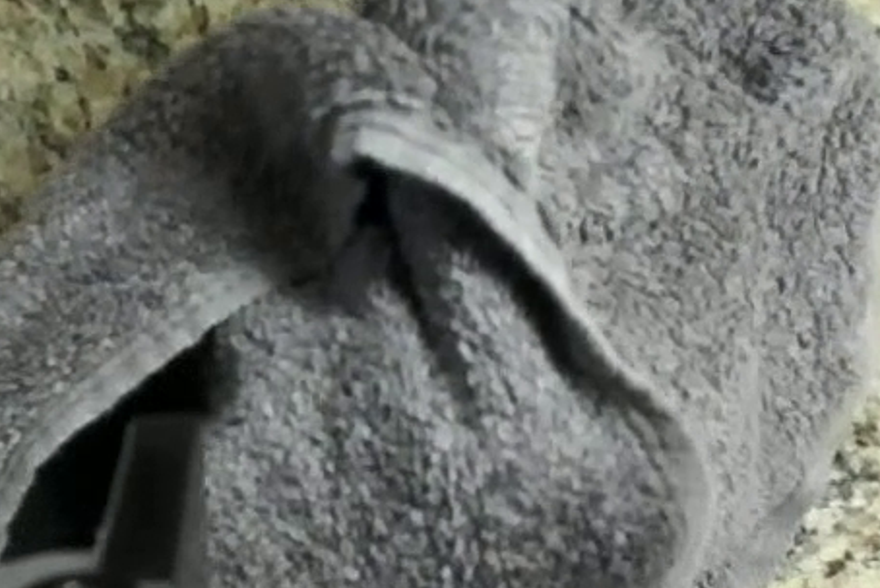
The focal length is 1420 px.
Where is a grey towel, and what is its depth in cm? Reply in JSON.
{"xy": [491, 200], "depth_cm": 18.8}
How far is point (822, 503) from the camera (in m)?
0.36
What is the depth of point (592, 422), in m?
0.20
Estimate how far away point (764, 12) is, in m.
0.27
